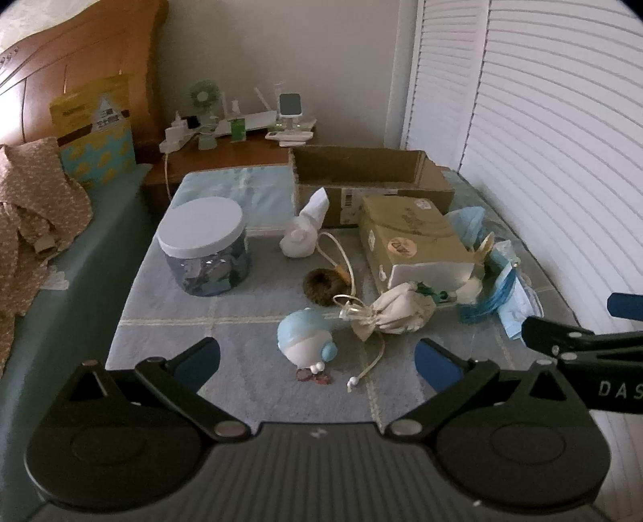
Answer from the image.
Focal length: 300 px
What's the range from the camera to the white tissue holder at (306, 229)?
0.345 m
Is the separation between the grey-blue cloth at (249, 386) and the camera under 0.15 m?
No
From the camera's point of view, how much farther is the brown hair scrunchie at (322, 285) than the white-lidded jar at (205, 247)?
0.049 m
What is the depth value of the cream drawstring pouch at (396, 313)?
0.245 m
